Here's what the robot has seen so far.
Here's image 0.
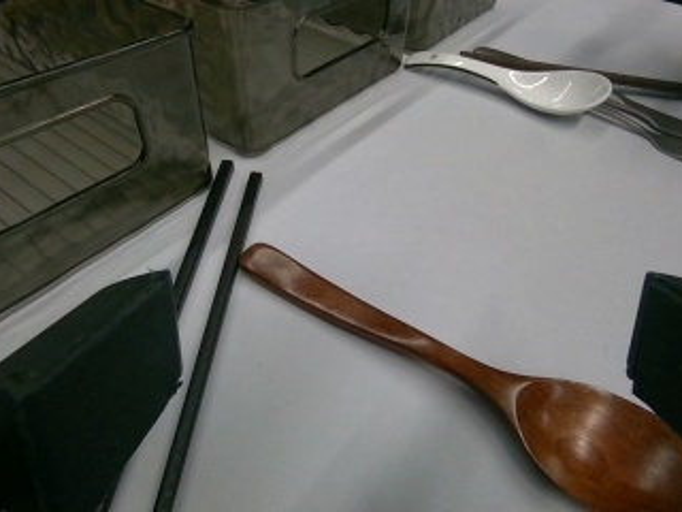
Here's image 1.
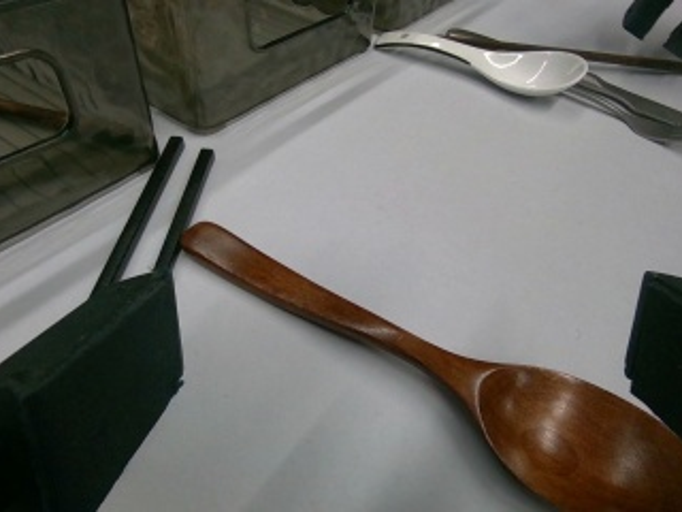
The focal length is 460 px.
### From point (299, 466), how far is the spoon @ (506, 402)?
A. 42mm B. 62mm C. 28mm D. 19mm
B

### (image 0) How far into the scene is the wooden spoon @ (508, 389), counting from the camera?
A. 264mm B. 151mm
B

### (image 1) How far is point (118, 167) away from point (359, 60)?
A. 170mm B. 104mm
A

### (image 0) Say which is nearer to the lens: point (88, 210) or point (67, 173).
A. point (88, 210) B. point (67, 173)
A

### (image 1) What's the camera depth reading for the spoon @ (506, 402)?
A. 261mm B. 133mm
B

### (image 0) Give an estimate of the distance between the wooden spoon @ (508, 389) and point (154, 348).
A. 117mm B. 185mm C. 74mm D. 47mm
A

